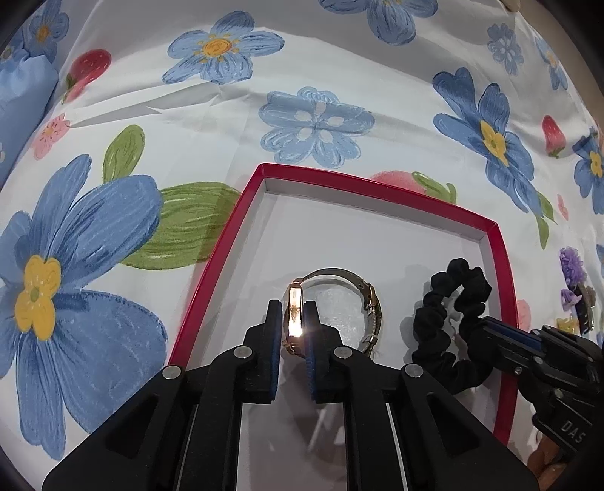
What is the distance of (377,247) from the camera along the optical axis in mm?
157

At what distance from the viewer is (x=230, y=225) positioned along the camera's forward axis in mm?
139

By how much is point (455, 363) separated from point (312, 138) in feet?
0.71

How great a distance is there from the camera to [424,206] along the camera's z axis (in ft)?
0.53

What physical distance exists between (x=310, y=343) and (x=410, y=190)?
13.8 cm

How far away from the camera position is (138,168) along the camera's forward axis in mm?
161

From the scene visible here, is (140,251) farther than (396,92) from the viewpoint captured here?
No

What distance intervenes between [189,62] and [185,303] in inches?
10.39

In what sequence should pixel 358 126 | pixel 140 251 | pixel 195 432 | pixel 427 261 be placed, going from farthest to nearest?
pixel 358 126, pixel 427 261, pixel 140 251, pixel 195 432

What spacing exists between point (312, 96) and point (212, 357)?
0.795 feet

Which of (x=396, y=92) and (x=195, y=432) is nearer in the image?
(x=195, y=432)

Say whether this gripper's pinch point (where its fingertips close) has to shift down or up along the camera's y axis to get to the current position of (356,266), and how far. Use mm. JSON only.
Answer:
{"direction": "up", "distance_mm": 23}

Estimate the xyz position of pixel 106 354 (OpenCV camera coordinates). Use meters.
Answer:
(-0.114, 0.066, 0.099)

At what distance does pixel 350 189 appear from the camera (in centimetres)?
16.7

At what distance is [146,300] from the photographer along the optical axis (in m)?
0.12

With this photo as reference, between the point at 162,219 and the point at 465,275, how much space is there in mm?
202

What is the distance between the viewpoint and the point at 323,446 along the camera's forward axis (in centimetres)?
9.4

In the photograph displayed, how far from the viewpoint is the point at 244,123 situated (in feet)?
0.64

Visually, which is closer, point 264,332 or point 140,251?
point 264,332

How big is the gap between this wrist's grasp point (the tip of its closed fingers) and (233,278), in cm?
4.1

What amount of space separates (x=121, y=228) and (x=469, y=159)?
1.170 ft

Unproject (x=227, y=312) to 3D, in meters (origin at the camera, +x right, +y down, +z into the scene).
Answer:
(-0.038, 0.038, 0.131)

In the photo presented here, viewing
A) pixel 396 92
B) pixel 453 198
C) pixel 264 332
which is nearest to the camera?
pixel 264 332

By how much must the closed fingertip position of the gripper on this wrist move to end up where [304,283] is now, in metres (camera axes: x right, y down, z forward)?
(0.008, -0.013, 0.013)

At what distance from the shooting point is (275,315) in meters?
0.10

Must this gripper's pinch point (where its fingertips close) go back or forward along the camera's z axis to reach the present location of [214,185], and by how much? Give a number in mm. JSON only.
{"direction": "forward", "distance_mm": 36}

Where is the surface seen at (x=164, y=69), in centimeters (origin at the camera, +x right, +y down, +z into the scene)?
(-15.3, -21.6, 18.7)
